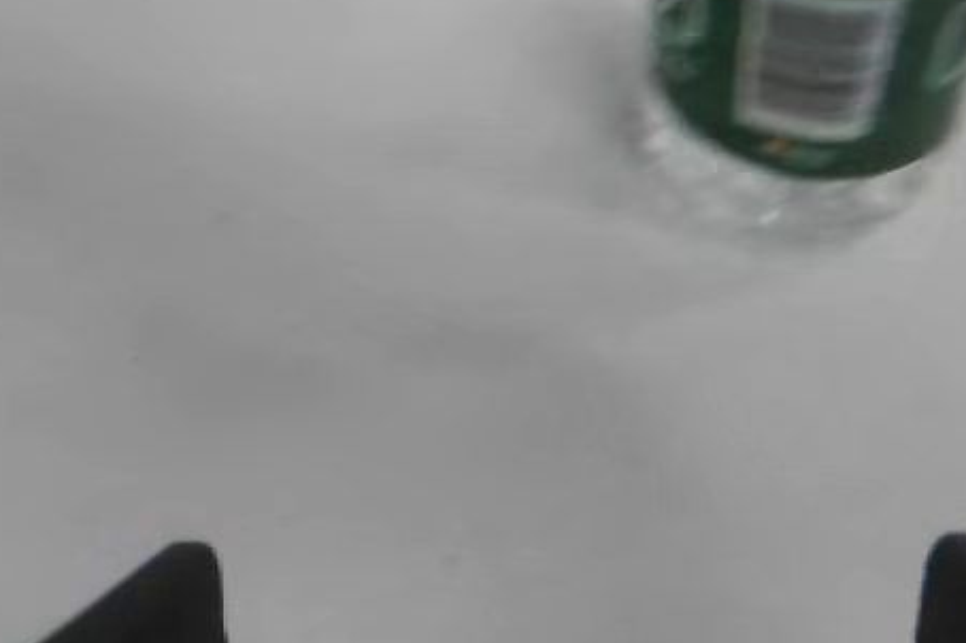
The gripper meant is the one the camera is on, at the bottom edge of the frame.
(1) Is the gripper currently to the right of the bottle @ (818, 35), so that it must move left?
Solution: no
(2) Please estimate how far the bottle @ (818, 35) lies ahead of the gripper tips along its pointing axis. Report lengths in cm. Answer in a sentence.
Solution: The along-axis distance from the fingertips to the bottle @ (818, 35) works out to 9.8 cm.
